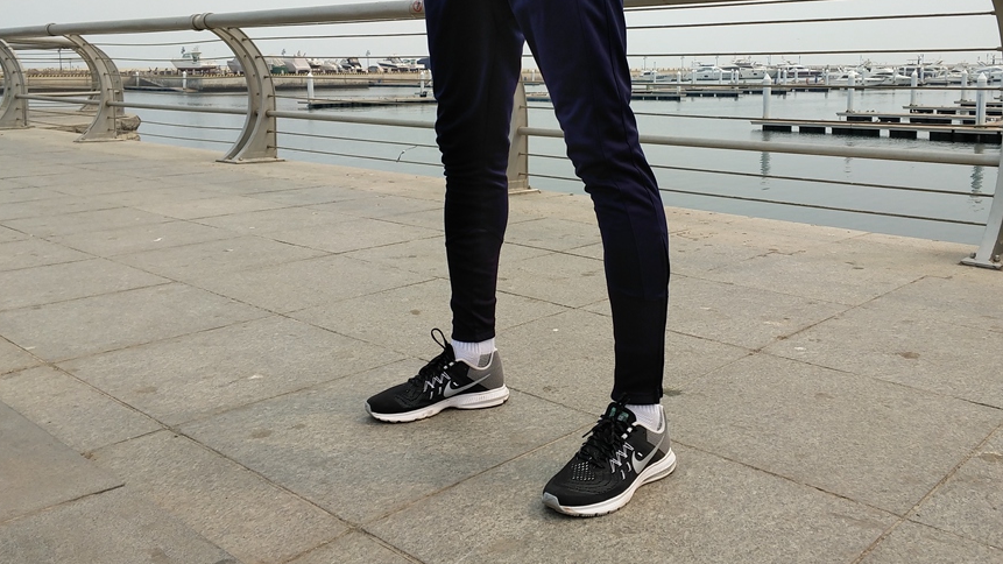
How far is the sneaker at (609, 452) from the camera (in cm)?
146.3
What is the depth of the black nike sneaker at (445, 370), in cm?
180.8
